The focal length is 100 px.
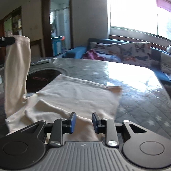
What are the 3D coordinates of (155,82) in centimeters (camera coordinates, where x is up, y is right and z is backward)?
(2.1, 36.0, -40.6)

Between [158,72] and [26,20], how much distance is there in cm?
341.6

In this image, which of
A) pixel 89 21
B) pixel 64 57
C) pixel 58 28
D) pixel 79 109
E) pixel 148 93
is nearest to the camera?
pixel 79 109

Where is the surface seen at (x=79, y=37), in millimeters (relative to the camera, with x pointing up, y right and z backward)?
(1070, -120, -1960)

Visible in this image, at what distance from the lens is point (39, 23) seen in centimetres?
194.9

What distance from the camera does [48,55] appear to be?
8.218 feet

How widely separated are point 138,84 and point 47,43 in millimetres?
2610

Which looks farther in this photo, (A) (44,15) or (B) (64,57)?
(A) (44,15)

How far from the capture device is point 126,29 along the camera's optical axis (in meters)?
2.071

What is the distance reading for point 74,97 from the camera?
309 mm

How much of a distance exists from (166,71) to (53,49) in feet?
10.627

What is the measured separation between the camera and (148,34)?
1.904 m

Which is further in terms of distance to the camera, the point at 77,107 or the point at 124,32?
the point at 124,32

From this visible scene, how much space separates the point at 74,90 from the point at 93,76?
0.472 ft

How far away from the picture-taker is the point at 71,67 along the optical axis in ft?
1.811

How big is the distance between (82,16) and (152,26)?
1.931 meters

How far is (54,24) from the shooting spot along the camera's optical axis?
3.193m

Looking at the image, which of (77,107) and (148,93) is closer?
(77,107)

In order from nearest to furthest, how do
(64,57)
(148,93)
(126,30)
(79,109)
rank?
(79,109) < (148,93) < (64,57) < (126,30)

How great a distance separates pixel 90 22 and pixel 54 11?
2.512m

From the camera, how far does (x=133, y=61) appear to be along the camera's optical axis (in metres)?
1.607

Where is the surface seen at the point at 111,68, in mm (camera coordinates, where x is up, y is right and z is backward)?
(99, 146, -537)

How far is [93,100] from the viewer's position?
29.3 cm
